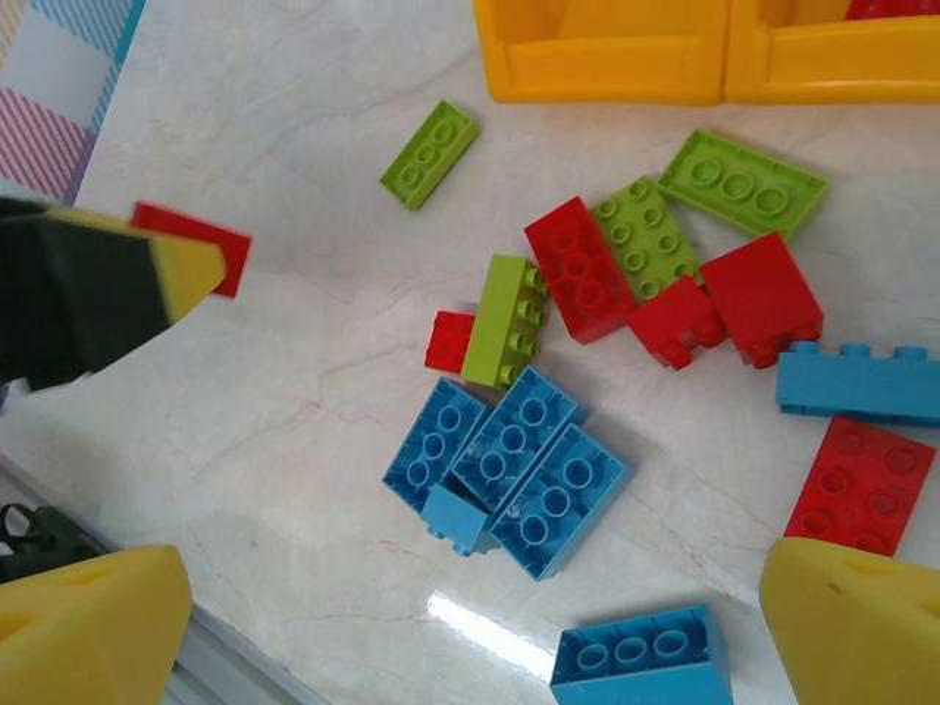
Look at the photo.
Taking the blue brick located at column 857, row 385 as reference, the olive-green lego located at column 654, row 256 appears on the left side in the photo.
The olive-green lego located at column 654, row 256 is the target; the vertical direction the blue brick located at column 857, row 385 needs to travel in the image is up.
